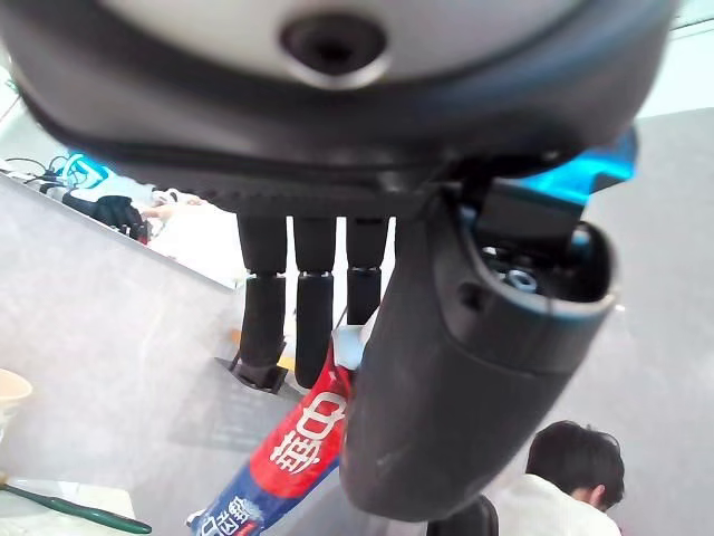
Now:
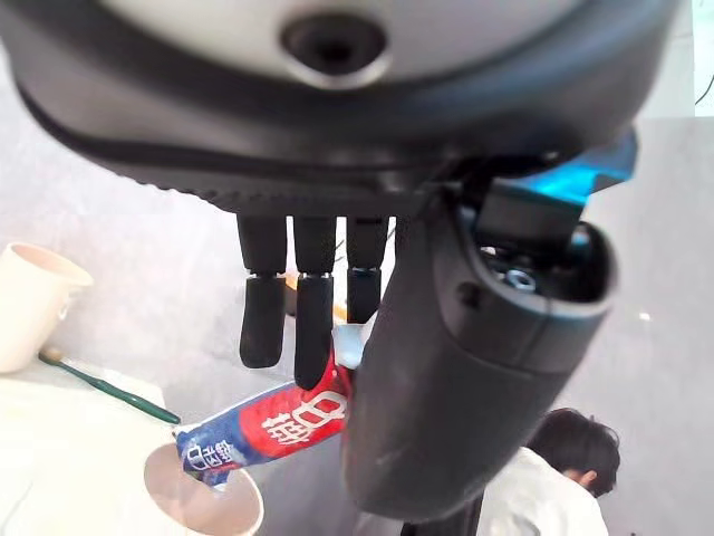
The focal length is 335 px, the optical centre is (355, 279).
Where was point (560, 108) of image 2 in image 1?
on the gripper
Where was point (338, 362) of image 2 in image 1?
on the gripper
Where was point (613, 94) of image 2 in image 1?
on the gripper
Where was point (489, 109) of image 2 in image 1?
on the gripper
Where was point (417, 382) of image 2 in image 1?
on the gripper
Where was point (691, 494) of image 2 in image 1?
out of view
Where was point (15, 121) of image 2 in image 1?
hidden
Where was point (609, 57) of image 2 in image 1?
on the gripper
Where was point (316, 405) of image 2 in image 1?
on the gripper
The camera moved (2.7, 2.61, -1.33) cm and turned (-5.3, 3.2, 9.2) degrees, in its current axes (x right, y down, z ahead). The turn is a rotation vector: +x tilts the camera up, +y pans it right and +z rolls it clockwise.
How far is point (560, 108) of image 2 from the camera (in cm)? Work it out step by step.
Same point in image 1: it moves with the camera, so can't triangulate
Depth ≈ 4.7 cm
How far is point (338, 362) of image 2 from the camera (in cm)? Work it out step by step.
Same point in image 1: it moves with the camera, so can't triangulate
Depth ≈ 8.1 cm
